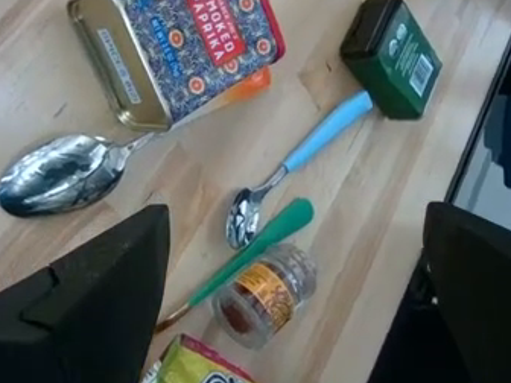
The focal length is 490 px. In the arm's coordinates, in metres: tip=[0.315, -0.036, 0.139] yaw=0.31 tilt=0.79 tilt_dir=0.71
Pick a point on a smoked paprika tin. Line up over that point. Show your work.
Smoked paprika tin: pixel (178, 31)
Going straight down, the gripper lands at: (55, 165)
Offset right in the image ≈ 0.042 m
Offset up in the image ≈ 0.058 m
Image right, in the arm's axes = (cos(yaw), sin(yaw)) = (cos(0.31), sin(0.31)) = (0.952, 0.305)
Image up, in the arm's axes = (-sin(yaw), cos(yaw)) = (-0.305, 0.952)
Move = offset right × image right + offset up × image up = 0.042 × (0.952, 0.305) + 0.058 × (-0.305, 0.952) = (0.022, 0.068) m
Goal = tip + move = (0.315, -0.036) + (0.022, 0.068) = (0.337, 0.032) m
Distance to move = √(0.022² + 0.068²) = 0.071 m
Lined up before the move (within 0.02 m)? 0.071 ≥ 0.02, so no
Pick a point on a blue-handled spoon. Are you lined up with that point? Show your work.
Blue-handled spoon: pixel (245, 207)
Going straight down, the gripper lands at: (55, 165)
Offset right in the image ≈ 0.110 m
Offset up in the image ≈ -0.035 m
Image right, in the arm's axes = (cos(yaw), sin(yaw)) = (cos(0.31), sin(0.31)) = (0.952, 0.305)
Image up, in the arm's axes = (-sin(yaw), cos(yaw)) = (-0.305, 0.952)
Move = offset right × image right + offset up × image up = 0.110 × (0.952, 0.305) + (-0.035) × (-0.305, 0.952) = (0.115, 0.000) m
Goal = tip + move = (0.315, -0.036) + (0.115, 0.000) = (0.430, -0.036) m
Distance to move = √(0.115² + 0.000²) = 0.115 m
Lined up (within 0.02 m)? 0.115 ≥ 0.02, so no
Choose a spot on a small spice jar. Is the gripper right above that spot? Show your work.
Small spice jar: pixel (259, 301)
Going straight down, the gripper lands at: (55, 165)
Offset right in the image ≈ 0.096 m
Offset up in the image ≈ -0.081 m
Image right, in the arm's axes = (cos(yaw), sin(yaw)) = (cos(0.31), sin(0.31)) = (0.952, 0.305)
Image up, in the arm's axes = (-sin(yaw), cos(yaw)) = (-0.305, 0.952)
Move = offset right × image right + offset up × image up = 0.096 × (0.952, 0.305) + (-0.081) × (-0.305, 0.952) = (0.116, -0.048) m
Goal = tip + move = (0.315, -0.036) + (0.116, -0.048) = (0.431, -0.084) m
Distance to move = √(0.116² + (-0.048)²) = 0.126 m
Lined up (within 0.02 m)? 0.126 ≥ 0.02, so no
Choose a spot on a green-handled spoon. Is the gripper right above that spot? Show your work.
Green-handled spoon: pixel (292, 218)
Going straight down, the gripper lands at: (55, 165)
Offset right in the image ≈ 0.157 m
Offset up in the image ≈ -0.050 m
Image right, in the arm's axes = (cos(yaw), sin(yaw)) = (cos(0.31), sin(0.31)) = (0.952, 0.305)
Image up, in the arm's axes = (-sin(yaw), cos(yaw)) = (-0.305, 0.952)
Move = offset right × image right + offset up × image up = 0.157 × (0.952, 0.305) + (-0.050) × (-0.305, 0.952) = (0.165, 0.000) m
Goal = tip + move = (0.315, -0.036) + (0.165, 0.000) = (0.480, -0.036) m
Distance to move = √(0.165² + 0.000²) = 0.165 m
Lined up (within 0.02 m)? 0.165 ≥ 0.02, so no
